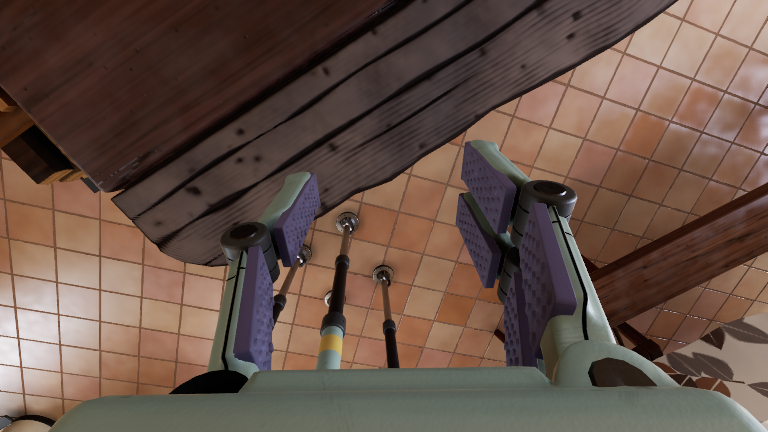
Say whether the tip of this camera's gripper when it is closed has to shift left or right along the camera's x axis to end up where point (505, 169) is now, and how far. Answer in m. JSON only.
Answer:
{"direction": "right", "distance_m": 0.040}

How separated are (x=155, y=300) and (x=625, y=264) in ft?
5.970

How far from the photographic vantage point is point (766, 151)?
4.249 ft

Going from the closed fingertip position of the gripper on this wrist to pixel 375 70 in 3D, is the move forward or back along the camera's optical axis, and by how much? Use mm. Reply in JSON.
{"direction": "forward", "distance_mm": 207}

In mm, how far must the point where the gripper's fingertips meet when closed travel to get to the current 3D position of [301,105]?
265

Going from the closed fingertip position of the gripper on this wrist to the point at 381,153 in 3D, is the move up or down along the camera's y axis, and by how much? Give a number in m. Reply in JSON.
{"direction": "up", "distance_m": 0.072}

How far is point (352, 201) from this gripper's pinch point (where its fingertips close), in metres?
1.107

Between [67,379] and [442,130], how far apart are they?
2.089 metres

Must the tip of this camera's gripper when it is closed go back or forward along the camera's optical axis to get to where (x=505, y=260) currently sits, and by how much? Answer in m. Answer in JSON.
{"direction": "back", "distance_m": 0.028}

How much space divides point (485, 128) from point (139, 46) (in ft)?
3.624

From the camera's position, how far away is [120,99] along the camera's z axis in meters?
0.327

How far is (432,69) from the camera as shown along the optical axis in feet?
1.126

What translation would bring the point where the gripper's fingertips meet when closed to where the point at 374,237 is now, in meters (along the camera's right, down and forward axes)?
(-0.044, 0.101, 1.154)

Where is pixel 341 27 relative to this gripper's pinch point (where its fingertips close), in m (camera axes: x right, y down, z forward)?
(-0.049, -0.201, 0.191)

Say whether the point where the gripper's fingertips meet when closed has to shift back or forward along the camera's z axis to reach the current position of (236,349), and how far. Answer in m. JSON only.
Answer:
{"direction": "back", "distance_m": 0.070}

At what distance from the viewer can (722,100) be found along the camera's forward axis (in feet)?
3.968

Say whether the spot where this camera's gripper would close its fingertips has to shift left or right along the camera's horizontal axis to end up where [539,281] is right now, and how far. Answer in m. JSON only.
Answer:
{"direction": "right", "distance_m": 0.032}

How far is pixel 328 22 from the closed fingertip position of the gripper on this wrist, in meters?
0.286

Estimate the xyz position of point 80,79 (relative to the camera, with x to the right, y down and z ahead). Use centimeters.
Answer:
(-33.1, -14.9, 31.8)

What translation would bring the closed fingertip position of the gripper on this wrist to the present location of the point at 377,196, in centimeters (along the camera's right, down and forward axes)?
(-3.0, -7.6, 109.8)
